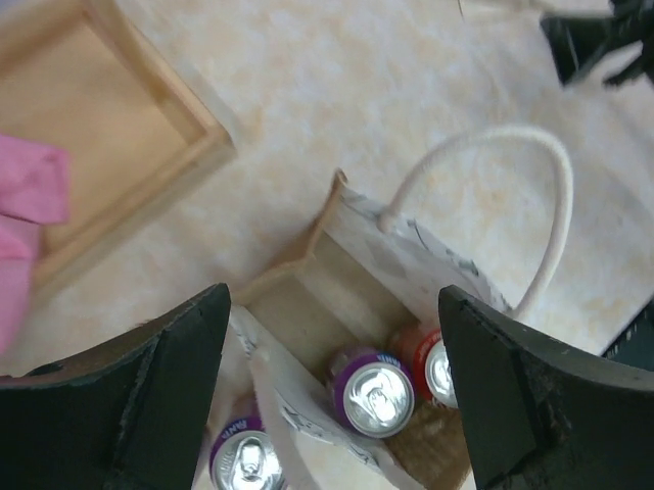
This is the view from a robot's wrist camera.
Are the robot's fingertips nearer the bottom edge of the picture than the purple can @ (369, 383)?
no
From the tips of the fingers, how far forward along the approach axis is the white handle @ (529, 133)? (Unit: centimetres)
11 cm
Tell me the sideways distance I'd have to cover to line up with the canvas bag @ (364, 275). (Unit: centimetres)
right by 3 cm
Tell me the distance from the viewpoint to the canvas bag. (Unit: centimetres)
43 cm
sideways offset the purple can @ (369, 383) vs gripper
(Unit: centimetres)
right by 3 cm
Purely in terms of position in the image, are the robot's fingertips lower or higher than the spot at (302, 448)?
higher
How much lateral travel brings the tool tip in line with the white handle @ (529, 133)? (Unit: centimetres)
right by 11 cm
